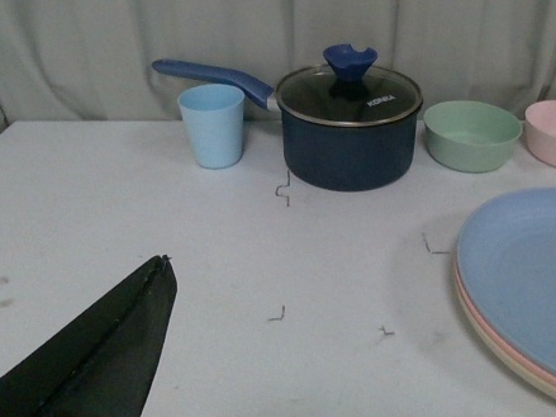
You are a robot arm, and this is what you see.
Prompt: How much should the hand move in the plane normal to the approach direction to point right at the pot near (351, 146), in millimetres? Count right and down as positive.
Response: (+21, +189)

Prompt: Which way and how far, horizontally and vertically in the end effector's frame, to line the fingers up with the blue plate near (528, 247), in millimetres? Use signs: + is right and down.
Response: (+181, +238)

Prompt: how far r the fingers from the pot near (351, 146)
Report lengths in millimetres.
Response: 431

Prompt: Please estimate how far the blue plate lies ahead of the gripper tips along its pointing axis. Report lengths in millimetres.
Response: 283

